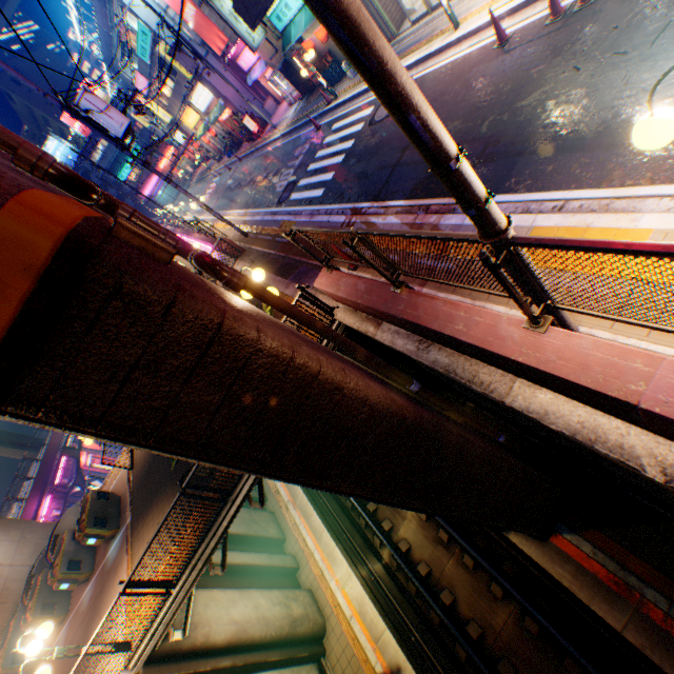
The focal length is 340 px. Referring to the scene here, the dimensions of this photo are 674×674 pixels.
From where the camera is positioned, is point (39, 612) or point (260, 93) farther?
point (260, 93)

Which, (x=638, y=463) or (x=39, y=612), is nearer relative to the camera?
(x=638, y=463)

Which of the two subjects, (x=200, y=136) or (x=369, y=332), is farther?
(x=200, y=136)

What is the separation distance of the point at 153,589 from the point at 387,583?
24.6 ft

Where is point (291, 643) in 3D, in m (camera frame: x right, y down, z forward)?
(-1.45, 9.71, 10.66)

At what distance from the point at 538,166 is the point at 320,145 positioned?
1218 centimetres

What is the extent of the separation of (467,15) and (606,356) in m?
12.4

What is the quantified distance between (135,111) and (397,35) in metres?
11.1

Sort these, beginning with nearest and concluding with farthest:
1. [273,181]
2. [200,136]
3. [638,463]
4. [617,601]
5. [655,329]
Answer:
[655,329] → [638,463] → [617,601] → [273,181] → [200,136]

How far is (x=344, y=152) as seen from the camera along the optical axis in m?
13.2

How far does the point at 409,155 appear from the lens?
9555mm

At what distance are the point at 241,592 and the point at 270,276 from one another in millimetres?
10395

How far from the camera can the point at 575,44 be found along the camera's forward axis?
22.1 feet

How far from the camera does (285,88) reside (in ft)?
73.0

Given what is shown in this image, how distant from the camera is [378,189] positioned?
9.98 meters

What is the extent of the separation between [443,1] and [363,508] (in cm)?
1737

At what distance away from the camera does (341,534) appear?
13.5m

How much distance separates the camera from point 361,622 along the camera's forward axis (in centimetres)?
1076

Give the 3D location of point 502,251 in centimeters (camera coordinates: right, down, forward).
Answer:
(141, -73, 287)

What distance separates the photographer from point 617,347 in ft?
9.86

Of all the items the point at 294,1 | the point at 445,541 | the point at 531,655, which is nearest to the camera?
the point at 531,655

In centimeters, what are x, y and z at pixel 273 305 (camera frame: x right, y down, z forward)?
(-87, -42, 460)

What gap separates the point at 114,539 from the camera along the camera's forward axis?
1188 centimetres
